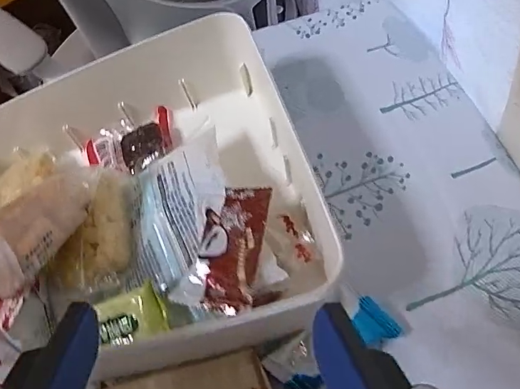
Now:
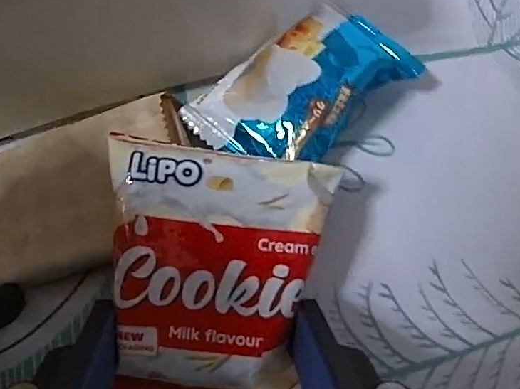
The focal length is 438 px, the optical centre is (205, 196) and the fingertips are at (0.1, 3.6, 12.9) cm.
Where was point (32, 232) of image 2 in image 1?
out of view
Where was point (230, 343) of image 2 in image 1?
out of view
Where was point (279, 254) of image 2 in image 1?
out of view
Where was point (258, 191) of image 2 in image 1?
out of view
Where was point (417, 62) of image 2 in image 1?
[404, 323]
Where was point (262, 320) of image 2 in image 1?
out of view
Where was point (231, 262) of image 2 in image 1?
out of view
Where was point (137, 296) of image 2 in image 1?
out of view
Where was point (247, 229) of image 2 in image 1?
out of view
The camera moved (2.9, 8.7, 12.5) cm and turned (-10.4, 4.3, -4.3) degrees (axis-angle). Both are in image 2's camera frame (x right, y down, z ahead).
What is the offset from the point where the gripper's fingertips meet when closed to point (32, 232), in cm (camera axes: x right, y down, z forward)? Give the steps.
Match in image 1: out of view, so can't triangulate
Depth by eye ~ 14.3 cm
Right of the camera ~ -6.0 cm
Down from the camera ~ 1.3 cm
Offset = (right, down, depth) - fingertips = (-6.0, 1.3, 14.3) - (0.1, 3.6, 12.9) = (-6.1, -2.3, 1.4) cm
Would closing now pinch that exact spot? no
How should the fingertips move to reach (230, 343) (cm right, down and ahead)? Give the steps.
Match in image 1: out of view, so can't triangulate
Depth by eye ~ 11.1 cm
Right of the camera ~ 0.6 cm
Down from the camera ~ 3.9 cm
Offset = (right, down, depth) - fingertips = (0.6, 3.9, 11.1) - (0.1, 3.6, 12.9) = (0.5, 0.3, -1.8) cm
Would closing now pinch that exact spot? yes
